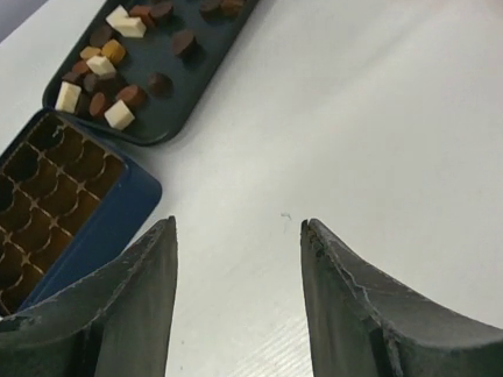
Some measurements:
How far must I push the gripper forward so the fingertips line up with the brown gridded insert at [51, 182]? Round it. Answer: 25 centimeters
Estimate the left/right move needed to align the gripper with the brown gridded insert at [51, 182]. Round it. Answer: Left 20 centimeters
